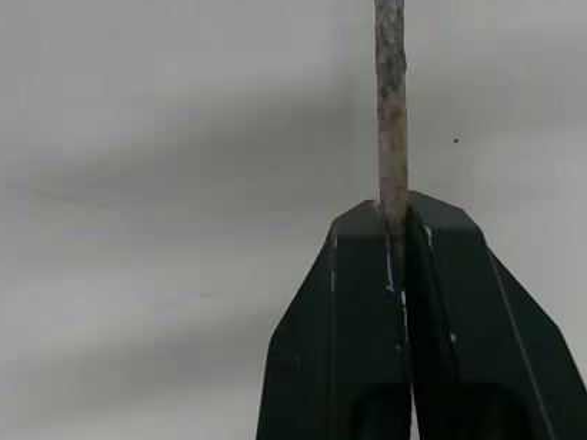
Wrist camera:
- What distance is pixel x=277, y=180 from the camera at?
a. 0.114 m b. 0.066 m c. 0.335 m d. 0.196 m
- a. 0.114 m
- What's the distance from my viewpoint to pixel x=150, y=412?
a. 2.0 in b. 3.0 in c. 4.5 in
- c. 4.5 in
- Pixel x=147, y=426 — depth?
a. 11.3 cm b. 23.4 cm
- a. 11.3 cm
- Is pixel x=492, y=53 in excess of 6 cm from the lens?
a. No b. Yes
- b. Yes
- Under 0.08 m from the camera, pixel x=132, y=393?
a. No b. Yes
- a. No
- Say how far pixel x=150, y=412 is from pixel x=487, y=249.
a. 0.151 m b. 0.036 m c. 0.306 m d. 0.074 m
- d. 0.074 m
